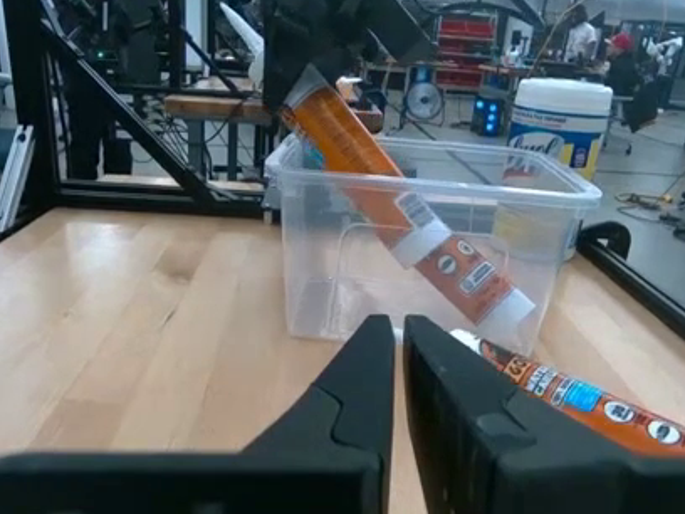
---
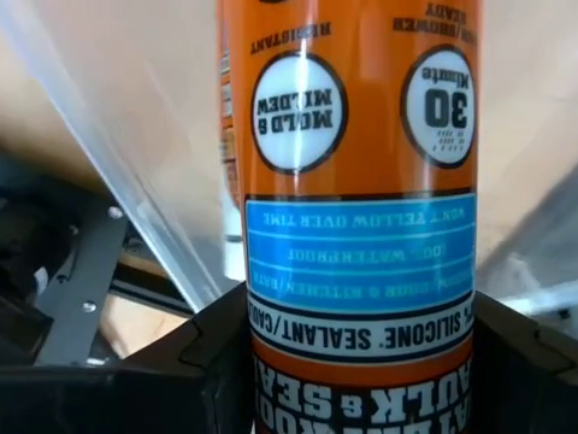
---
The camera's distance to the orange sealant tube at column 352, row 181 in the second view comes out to 6 centimeters.
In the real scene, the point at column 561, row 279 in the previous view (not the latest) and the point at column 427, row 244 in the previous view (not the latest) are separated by 29 centimeters, point to point.
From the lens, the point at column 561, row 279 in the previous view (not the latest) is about 63 centimeters away.
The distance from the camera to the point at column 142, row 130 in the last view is 29 centimeters.
